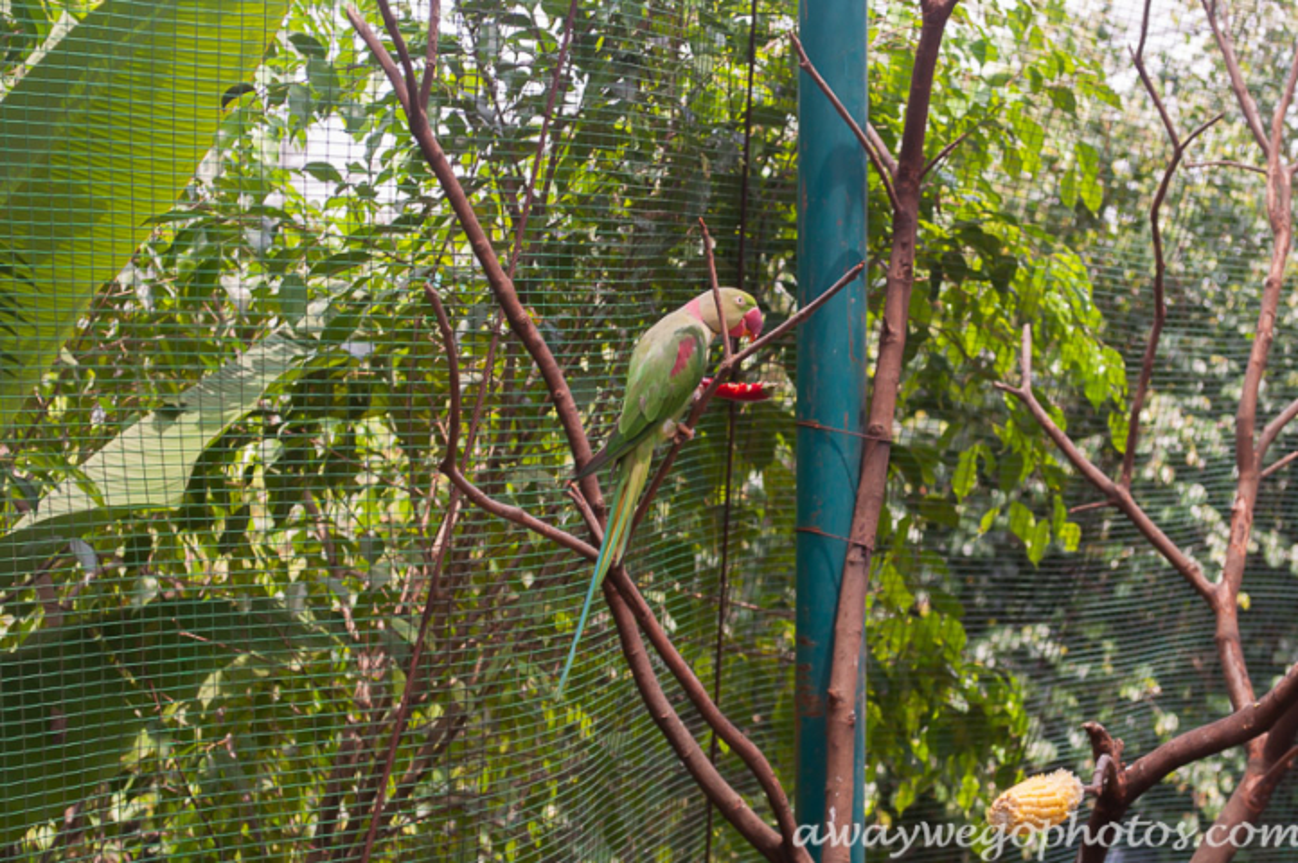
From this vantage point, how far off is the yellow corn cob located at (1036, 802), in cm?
About 120 cm from the camera.
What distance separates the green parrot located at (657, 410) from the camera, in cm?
Its depth is about 152 cm.
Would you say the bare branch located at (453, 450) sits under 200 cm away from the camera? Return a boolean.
True
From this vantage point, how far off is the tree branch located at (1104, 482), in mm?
1769 mm or so.
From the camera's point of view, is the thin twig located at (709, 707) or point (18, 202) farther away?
I'd go with point (18, 202).
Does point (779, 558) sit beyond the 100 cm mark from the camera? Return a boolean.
True
